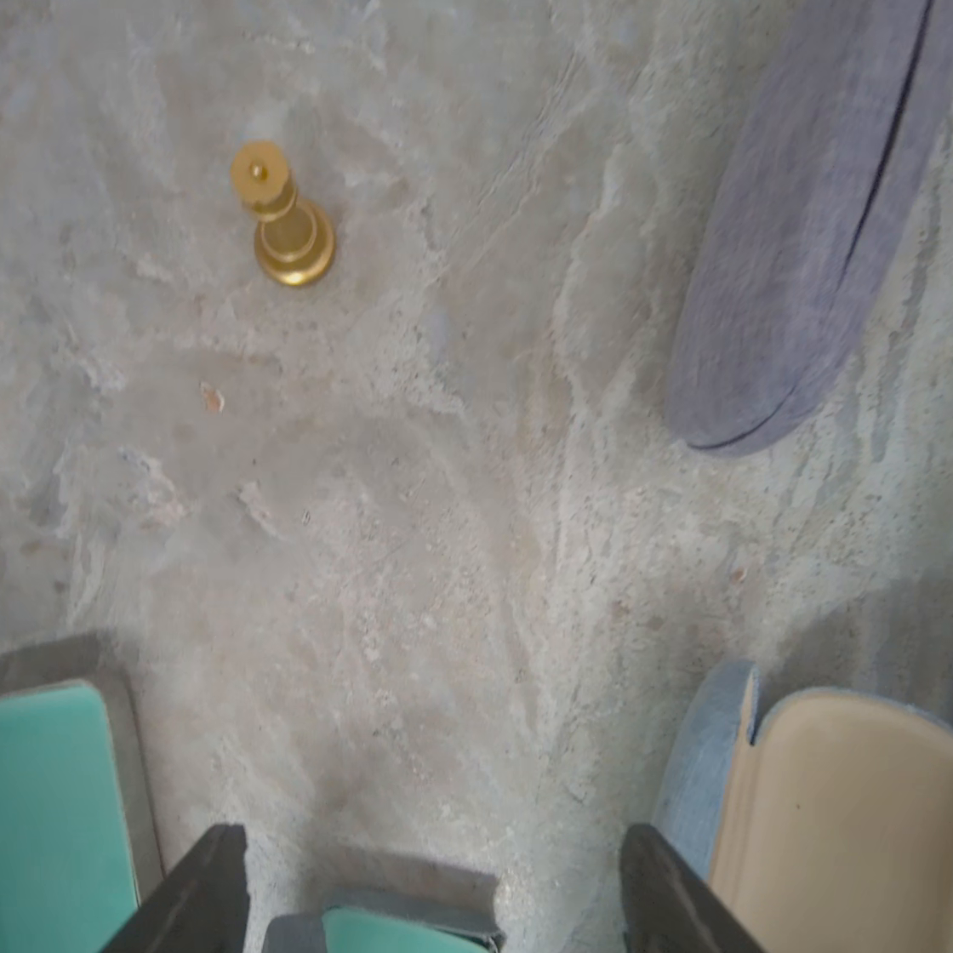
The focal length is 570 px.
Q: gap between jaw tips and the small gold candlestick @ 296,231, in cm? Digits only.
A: 17.8
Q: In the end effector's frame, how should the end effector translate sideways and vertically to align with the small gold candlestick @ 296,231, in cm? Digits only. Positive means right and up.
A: -4.8, 8.2
